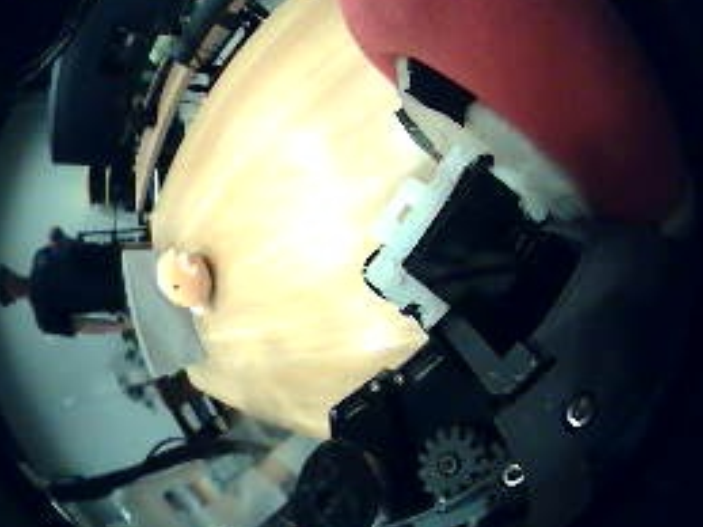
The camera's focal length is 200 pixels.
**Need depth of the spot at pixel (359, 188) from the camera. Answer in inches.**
7.6 in

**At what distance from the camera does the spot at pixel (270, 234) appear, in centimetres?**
26.2 cm

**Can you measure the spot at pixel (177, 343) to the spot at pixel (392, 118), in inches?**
24.8 in

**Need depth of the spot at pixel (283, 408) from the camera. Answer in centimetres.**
32.6 cm

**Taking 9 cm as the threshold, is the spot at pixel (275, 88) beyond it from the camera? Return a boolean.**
true

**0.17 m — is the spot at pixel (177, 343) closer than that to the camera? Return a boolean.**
false

